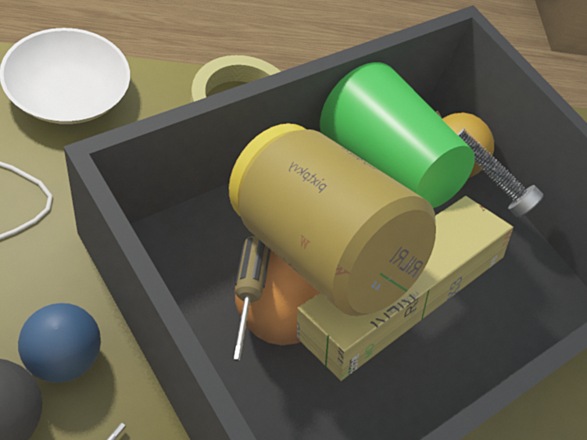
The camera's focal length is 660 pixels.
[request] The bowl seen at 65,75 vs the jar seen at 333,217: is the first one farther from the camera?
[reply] Yes
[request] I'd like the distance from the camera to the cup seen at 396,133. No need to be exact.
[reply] Approximately 528 millimeters
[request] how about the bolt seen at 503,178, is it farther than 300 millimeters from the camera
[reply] Yes
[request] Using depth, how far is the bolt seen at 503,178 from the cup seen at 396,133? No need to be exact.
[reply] Approximately 130 millimeters
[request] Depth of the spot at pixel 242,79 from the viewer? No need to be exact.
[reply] Approximately 679 millimeters
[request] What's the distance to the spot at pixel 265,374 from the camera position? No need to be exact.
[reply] Approximately 522 millimeters
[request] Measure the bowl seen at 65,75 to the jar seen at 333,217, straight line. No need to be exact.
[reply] Approximately 372 millimeters
